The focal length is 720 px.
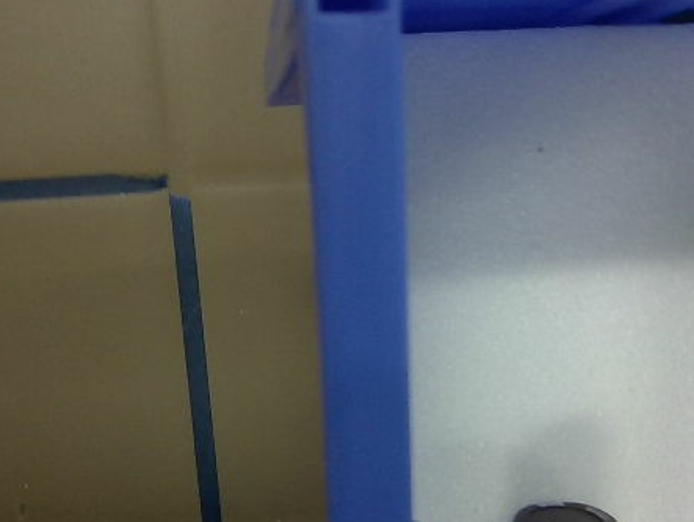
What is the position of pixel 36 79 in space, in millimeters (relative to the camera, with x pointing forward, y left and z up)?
(346, 148, 87)

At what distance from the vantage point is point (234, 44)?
35.0 centimetres

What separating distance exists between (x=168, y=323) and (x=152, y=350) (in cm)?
1.6

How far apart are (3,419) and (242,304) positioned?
5.32 inches

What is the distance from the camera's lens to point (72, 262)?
354 millimetres

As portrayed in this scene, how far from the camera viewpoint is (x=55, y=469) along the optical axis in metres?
0.362

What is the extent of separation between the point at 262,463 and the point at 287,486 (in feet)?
0.059

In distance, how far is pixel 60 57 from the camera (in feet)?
1.136

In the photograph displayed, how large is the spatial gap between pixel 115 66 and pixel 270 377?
0.168 meters

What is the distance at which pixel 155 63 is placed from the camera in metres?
0.349

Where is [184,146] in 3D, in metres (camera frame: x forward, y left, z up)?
(0.352, 0.079, 0.055)

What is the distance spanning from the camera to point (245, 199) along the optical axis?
35.6 centimetres

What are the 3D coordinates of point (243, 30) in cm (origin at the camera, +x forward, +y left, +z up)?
(35.0, 4.9, 10.9)

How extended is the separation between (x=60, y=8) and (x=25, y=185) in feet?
0.279

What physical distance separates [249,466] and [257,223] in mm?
125

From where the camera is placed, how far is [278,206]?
35.6 cm

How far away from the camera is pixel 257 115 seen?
0.353 metres

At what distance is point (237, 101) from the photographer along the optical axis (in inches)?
13.86
